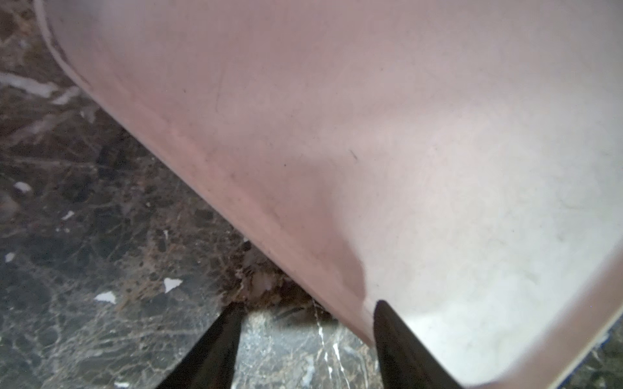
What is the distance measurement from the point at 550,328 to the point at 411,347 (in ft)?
0.36

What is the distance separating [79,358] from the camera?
9.7 cm

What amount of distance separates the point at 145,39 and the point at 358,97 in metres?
0.09

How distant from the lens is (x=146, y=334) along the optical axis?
98 mm

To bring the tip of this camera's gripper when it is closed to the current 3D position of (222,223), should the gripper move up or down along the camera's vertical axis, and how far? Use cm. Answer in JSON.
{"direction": "up", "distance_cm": 3.6}

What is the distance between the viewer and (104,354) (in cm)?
9.7

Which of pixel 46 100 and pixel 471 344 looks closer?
pixel 46 100

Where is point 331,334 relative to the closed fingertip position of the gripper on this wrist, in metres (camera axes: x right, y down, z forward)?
(0.013, 0.015, 0.011)

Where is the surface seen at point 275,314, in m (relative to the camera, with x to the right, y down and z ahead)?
(-0.014, 0.055, 0.103)

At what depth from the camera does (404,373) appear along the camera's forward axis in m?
0.07

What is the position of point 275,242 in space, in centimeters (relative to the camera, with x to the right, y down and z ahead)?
(-1.3, 2.3, 9.9)

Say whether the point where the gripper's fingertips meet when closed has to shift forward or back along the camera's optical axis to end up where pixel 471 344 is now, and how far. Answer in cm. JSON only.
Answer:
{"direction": "forward", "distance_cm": 1.8}

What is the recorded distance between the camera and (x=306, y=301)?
0.340 ft

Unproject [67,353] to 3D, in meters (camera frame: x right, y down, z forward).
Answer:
(-0.104, 0.068, 0.096)

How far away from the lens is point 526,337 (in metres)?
0.11

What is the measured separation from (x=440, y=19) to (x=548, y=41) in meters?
0.05

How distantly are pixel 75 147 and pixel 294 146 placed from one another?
9.2 centimetres

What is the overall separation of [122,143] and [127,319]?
72 mm

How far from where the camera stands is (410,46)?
9.7 centimetres

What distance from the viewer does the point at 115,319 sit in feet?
0.32

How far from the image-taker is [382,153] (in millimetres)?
100

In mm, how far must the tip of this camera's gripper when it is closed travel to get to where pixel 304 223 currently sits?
36

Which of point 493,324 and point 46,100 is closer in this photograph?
point 46,100
